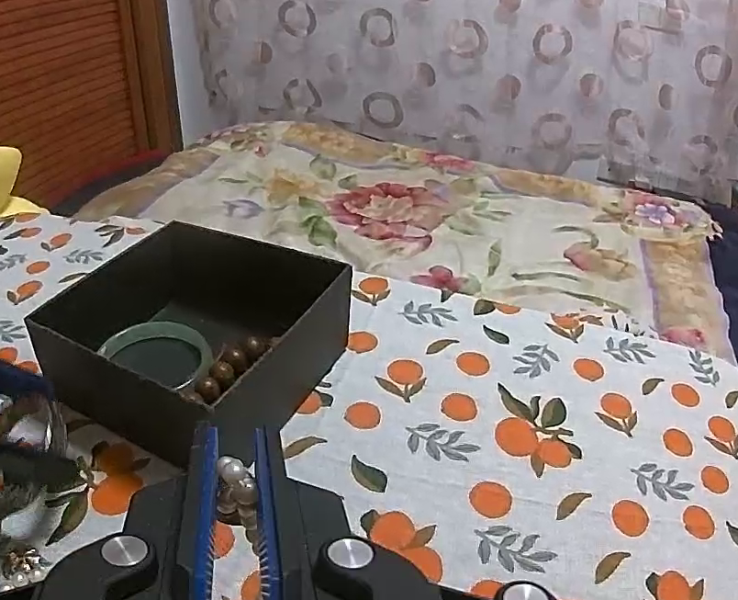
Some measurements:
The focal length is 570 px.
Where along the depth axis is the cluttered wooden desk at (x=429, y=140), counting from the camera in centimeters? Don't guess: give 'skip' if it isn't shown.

skip

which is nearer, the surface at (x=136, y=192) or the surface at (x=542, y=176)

surface at (x=136, y=192)

